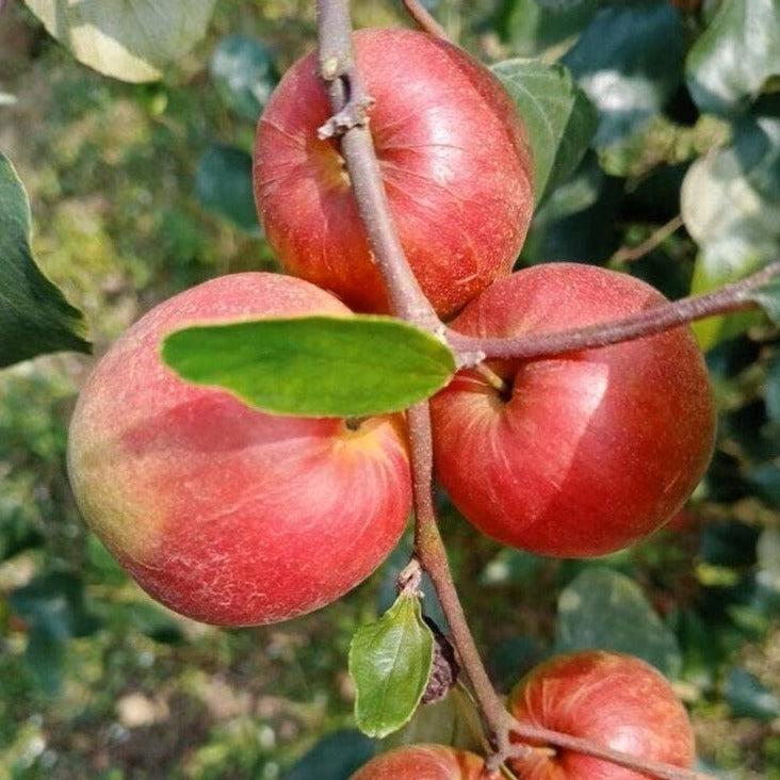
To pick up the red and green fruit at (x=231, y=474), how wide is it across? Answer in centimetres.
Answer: 4.1
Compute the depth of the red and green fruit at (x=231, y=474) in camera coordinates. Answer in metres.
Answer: 0.184
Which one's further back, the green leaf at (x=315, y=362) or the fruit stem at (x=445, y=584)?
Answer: fruit stem
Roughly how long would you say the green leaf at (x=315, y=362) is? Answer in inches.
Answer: 1.2
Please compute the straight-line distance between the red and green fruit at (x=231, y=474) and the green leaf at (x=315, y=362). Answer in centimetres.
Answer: 2.7
